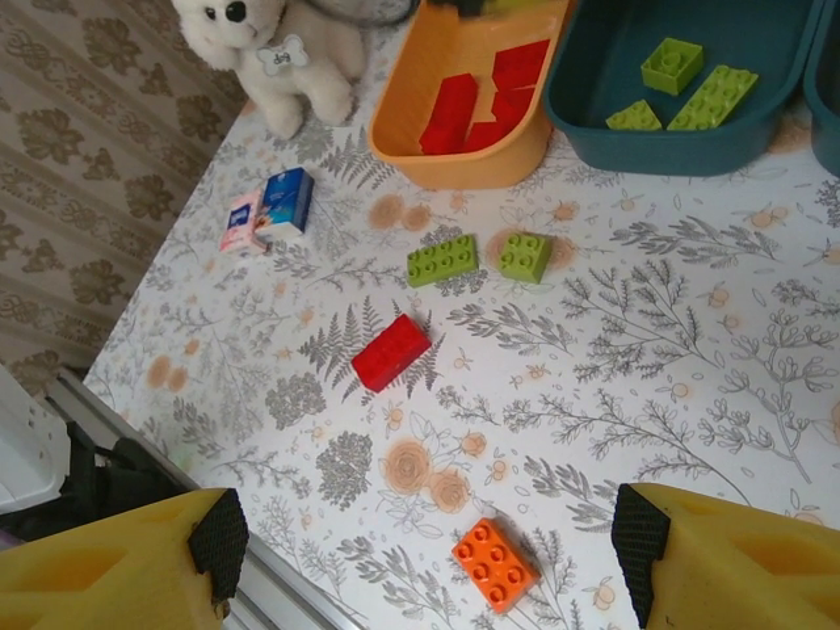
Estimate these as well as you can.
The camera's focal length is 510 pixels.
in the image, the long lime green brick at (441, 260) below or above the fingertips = above
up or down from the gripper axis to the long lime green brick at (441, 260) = down
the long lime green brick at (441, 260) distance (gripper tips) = 35.7 cm
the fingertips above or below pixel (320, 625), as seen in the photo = above
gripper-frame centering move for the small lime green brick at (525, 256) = 7.9 cm to the right and 5.4 cm down
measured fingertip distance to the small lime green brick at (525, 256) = 31.9 cm
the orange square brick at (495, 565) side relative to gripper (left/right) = right
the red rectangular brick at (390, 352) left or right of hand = left
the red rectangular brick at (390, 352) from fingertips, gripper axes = 2.6 cm to the left, 13.4 cm down and 29.9 cm forward
